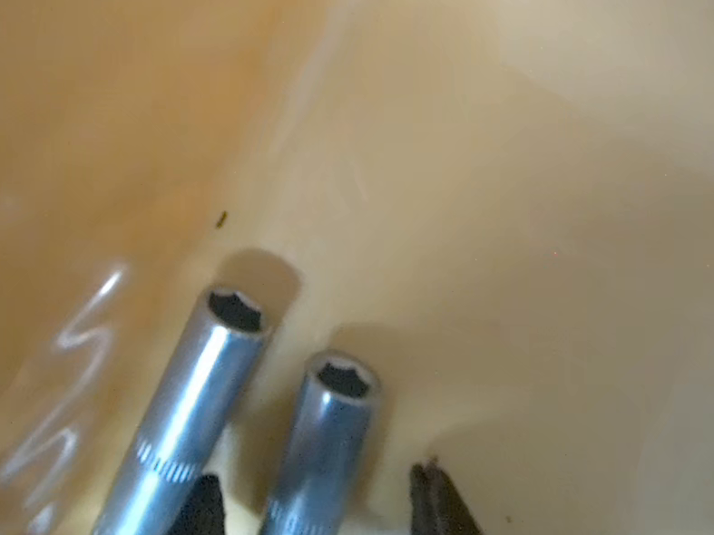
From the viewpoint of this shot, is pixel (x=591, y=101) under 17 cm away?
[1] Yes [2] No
[1]
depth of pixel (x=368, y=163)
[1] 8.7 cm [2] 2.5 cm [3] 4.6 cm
[1]
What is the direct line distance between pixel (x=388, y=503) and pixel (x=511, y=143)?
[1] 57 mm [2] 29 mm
[1]
